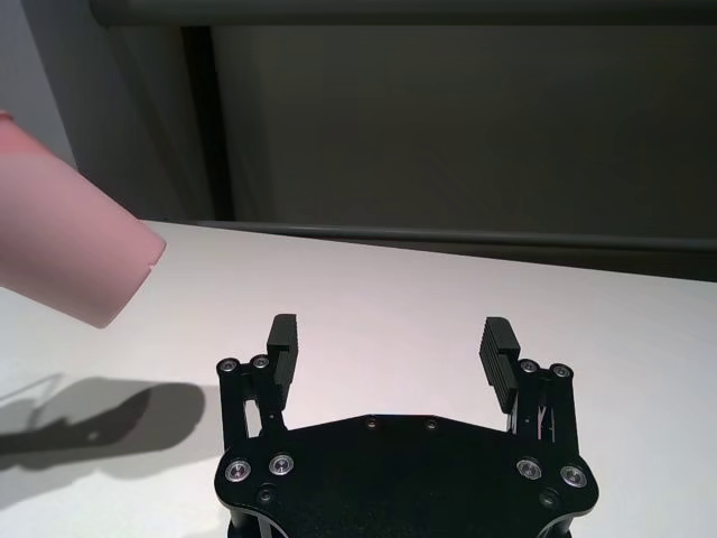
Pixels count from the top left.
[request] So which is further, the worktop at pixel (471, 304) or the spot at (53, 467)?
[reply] the worktop at pixel (471, 304)
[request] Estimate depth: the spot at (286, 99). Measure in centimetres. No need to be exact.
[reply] about 86 centimetres
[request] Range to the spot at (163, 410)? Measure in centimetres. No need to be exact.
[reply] about 28 centimetres
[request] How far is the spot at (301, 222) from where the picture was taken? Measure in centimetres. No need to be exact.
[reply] about 99 centimetres
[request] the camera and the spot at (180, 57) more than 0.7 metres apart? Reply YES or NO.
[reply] YES
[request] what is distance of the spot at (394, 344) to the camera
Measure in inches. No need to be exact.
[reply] about 13 inches
